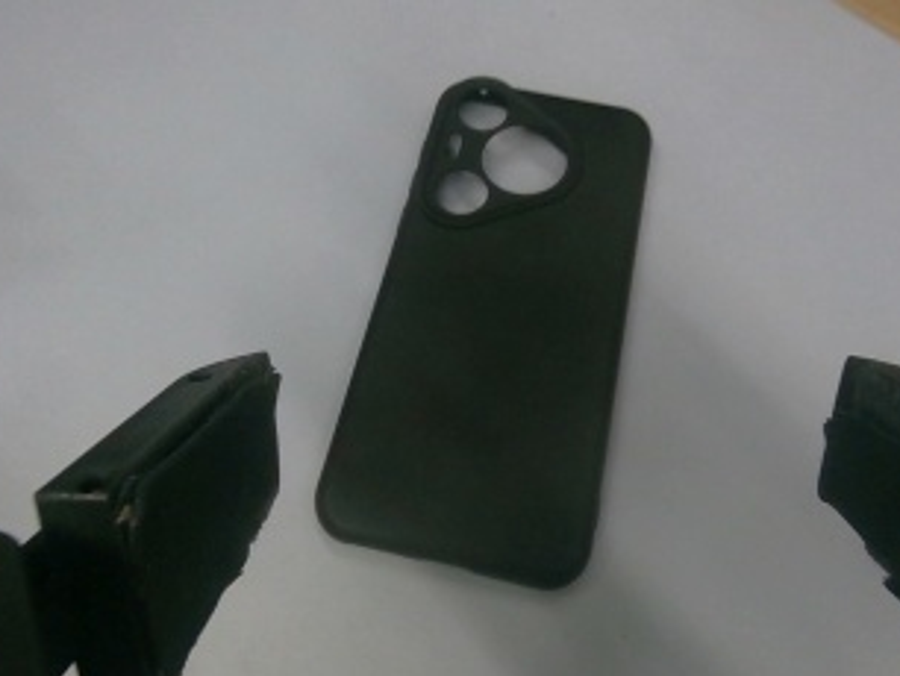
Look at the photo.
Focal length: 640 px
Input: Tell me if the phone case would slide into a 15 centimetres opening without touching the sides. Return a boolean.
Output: true
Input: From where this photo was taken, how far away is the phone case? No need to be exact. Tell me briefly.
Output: Roughly 19 centimetres.
